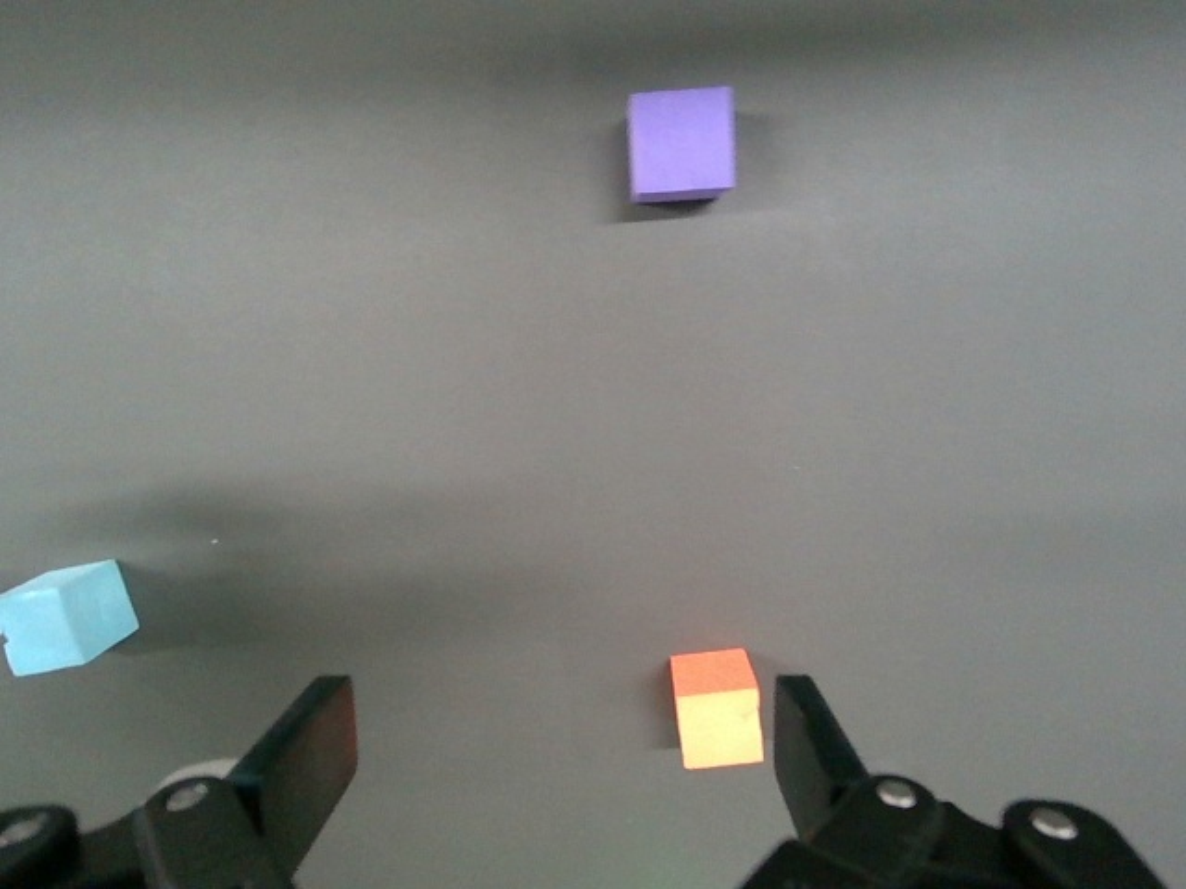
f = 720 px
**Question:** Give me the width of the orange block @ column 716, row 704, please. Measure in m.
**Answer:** 0.064 m

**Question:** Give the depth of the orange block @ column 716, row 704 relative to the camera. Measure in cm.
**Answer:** 53.7 cm

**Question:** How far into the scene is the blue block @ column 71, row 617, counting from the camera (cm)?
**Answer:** 52.9 cm

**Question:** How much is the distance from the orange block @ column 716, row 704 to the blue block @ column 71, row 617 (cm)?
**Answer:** 48.6 cm

